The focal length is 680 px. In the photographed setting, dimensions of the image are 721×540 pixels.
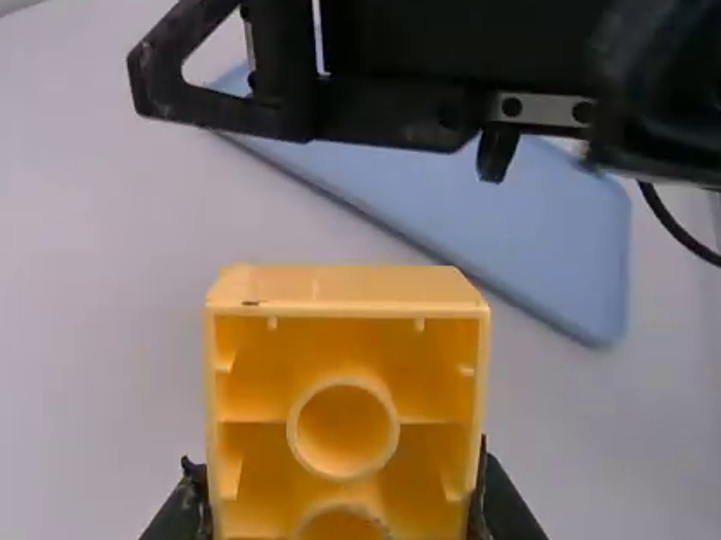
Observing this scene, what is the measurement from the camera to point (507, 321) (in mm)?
500

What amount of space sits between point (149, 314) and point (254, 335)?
31.8 cm

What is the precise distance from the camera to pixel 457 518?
0.078 meters

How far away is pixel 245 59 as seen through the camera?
23.72 inches

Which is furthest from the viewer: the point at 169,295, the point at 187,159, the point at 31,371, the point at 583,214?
the point at 583,214

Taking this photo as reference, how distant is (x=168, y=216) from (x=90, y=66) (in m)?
0.175

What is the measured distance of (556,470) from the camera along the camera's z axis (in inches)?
16.42

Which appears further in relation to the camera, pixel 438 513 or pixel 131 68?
pixel 131 68

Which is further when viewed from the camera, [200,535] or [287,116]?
[287,116]

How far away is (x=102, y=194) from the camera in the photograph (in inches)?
16.64

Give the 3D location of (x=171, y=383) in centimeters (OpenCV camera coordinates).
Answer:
(-9.9, 6.0, 34.7)

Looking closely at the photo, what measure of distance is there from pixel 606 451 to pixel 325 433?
1.365ft

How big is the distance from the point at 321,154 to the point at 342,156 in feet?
0.061

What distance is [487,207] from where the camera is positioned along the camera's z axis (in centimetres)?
58.1

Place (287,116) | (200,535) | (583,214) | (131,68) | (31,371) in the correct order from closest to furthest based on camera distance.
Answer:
1. (200,535)
2. (131,68)
3. (287,116)
4. (31,371)
5. (583,214)

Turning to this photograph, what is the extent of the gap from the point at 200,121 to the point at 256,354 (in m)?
0.105

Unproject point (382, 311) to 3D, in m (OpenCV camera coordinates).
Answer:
(0.002, 0.004, 0.073)

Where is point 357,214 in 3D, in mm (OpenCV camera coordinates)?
(-3, -42, 517)

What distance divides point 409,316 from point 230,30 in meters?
0.633

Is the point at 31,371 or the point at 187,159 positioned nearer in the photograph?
the point at 31,371

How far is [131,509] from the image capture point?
294 mm

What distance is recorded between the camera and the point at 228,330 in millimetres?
73

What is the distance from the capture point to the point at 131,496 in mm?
298
